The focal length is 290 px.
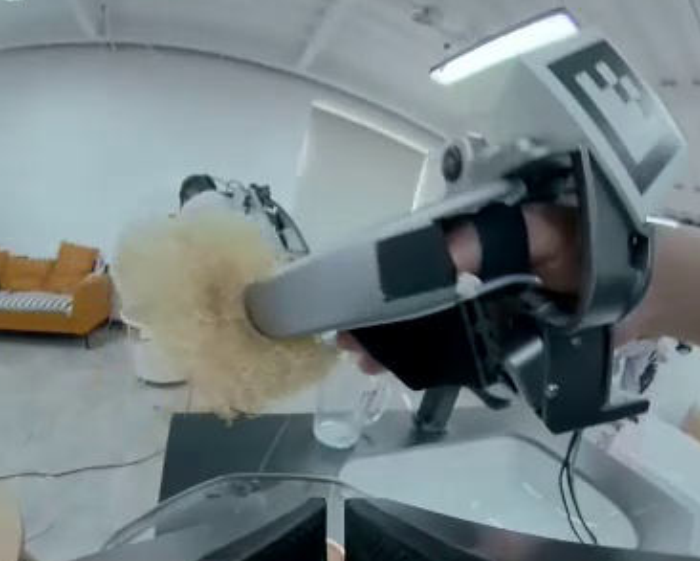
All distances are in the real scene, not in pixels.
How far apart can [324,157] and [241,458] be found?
313.1 cm

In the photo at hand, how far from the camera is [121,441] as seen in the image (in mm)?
986

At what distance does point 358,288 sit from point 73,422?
69.32 inches

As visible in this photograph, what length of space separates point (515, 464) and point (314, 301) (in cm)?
48.8

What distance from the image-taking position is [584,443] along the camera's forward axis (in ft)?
1.578

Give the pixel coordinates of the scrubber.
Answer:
[205, 320]

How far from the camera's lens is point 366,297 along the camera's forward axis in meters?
0.109

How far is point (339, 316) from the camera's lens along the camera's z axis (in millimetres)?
109

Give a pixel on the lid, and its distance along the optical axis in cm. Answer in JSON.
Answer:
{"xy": [188, 500], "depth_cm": 17.9}

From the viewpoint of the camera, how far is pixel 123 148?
2150mm

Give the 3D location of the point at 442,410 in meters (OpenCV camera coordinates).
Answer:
(0.152, 0.201, 0.418)

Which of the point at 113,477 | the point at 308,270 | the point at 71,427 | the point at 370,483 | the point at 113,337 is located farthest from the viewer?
the point at 113,337

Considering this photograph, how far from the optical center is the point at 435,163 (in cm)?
363.8

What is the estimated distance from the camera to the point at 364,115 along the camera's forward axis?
10.394 feet

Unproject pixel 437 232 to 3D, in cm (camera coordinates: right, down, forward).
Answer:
(3.3, -1.9, 11.4)

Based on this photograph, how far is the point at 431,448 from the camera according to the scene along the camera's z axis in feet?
1.216

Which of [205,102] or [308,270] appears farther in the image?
[205,102]

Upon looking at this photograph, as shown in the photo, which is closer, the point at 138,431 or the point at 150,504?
the point at 150,504

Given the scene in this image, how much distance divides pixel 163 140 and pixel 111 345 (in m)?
1.832
